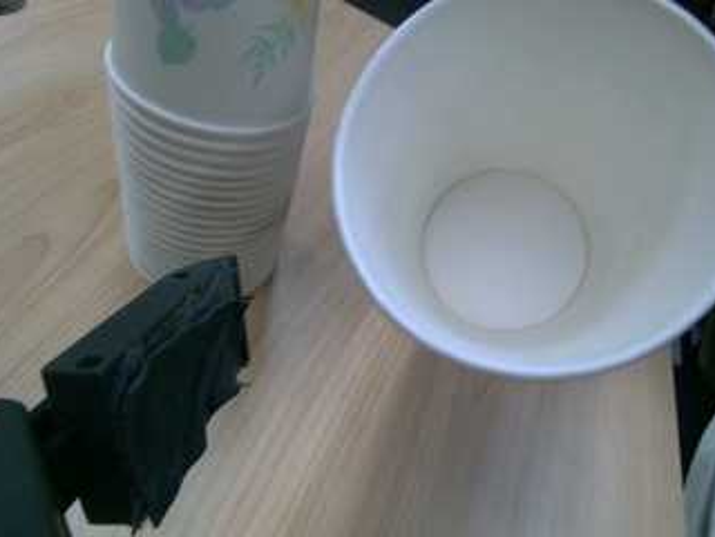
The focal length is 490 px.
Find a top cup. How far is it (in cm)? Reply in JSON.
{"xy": [213, 57], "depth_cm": 14.7}
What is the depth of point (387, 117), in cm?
10.1
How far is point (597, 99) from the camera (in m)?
0.110
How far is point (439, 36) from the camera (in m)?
0.097
